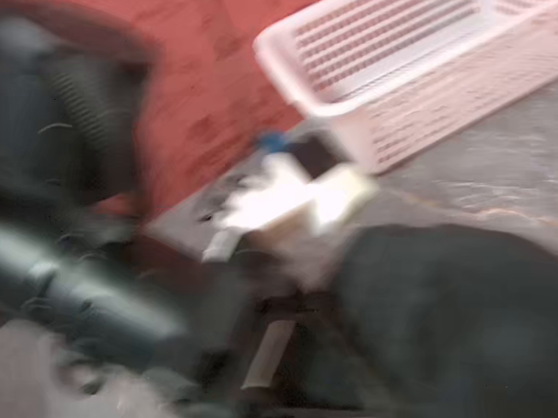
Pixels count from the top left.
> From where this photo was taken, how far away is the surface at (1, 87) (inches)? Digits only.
7.7
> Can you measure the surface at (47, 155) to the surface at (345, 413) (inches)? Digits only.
6.1
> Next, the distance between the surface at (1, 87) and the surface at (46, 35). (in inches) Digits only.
1.0
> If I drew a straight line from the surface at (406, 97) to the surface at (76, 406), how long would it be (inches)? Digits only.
14.9
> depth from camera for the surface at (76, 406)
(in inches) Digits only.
18.0
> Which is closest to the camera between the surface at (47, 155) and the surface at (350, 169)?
surface at (47, 155)
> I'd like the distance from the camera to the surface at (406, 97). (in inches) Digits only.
17.0
